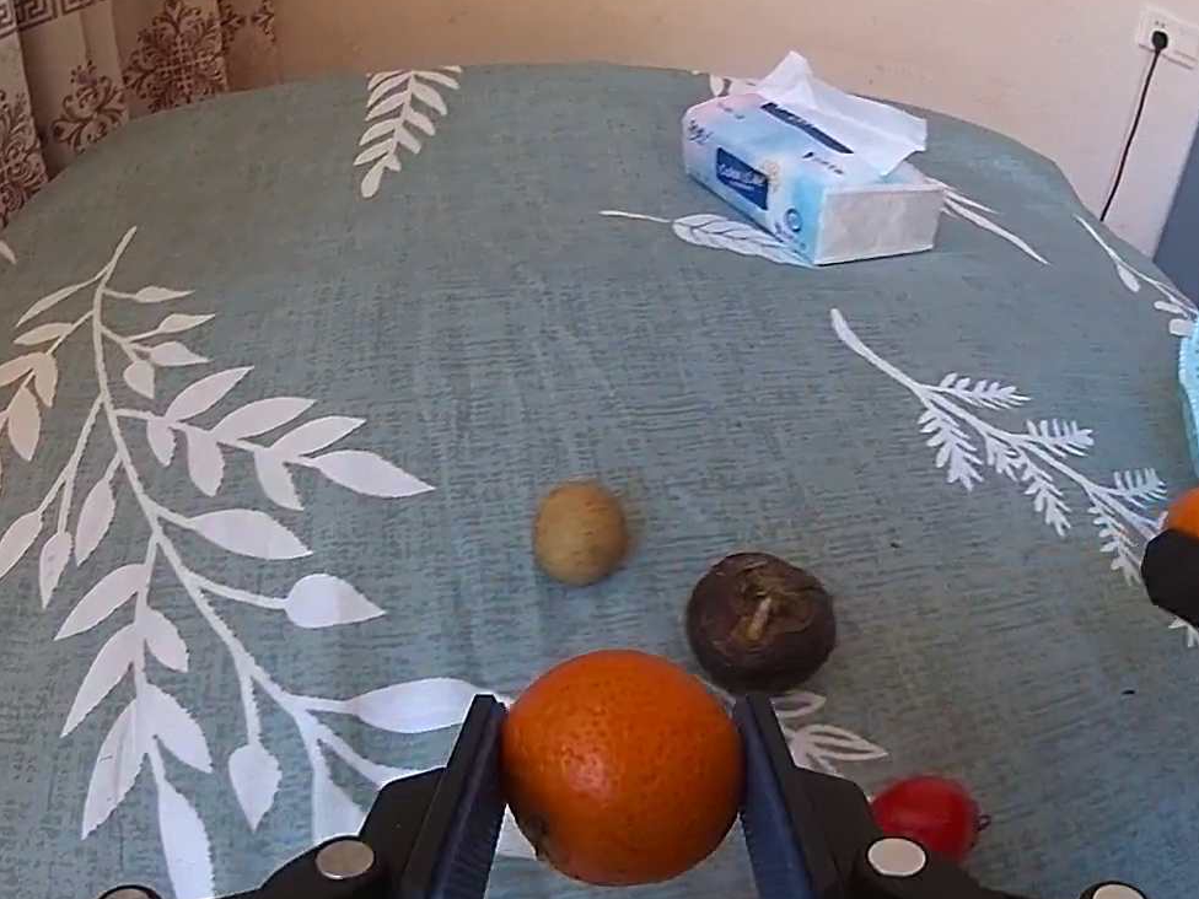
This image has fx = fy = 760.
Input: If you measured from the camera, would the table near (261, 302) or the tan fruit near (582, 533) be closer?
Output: the tan fruit
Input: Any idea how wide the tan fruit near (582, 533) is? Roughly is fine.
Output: 0.03 m
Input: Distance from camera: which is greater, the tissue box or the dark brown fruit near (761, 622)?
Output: the tissue box
